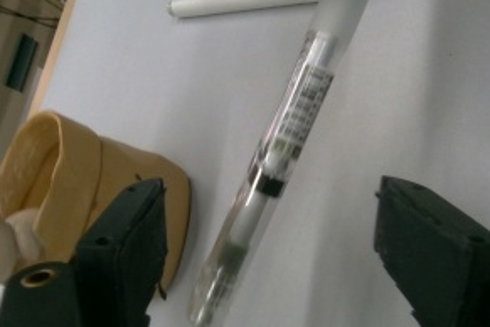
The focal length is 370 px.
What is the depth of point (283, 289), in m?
0.153
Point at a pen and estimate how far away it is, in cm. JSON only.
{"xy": [344, 0], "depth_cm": 8.8}
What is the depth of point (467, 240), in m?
0.064
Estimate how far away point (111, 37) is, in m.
0.331
